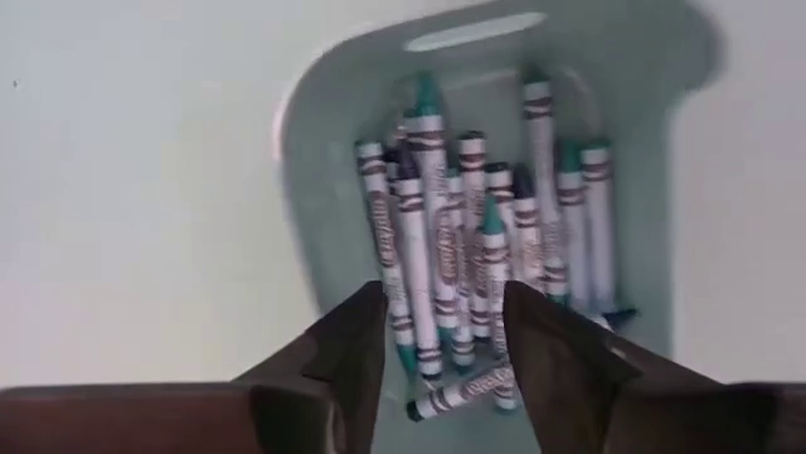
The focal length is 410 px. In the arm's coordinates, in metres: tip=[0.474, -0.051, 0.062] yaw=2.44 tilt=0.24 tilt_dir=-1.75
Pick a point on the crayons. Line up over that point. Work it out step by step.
Crayons: pixel (433, 273)
Where the gripper would land: (447, 273)
Offset right in the picture ≈ -0.005 m
Offset up in the picture ≈ 0.000 m
Picture right, in the arm's axes = (cos(yaw), sin(yaw)) = (cos(2.44), sin(2.44)) = (-0.764, 0.645)
Picture up, in the arm's axes = (-sin(yaw), cos(yaw)) = (-0.645, -0.764)
Move = offset right × picture right + offset up × picture up = -0.005 × (-0.764, 0.645) + 0.000 × (-0.645, -0.764) = (0.004, -0.003) m
Target = tip + move = (0.474, -0.051) + (0.004, -0.003) = (0.478, -0.054) m
Length of the move = √(0.004² + (-0.003)²) = 0.005 m
Lined up already (within 0.02 m)? 0.005 < 0.02, so yes
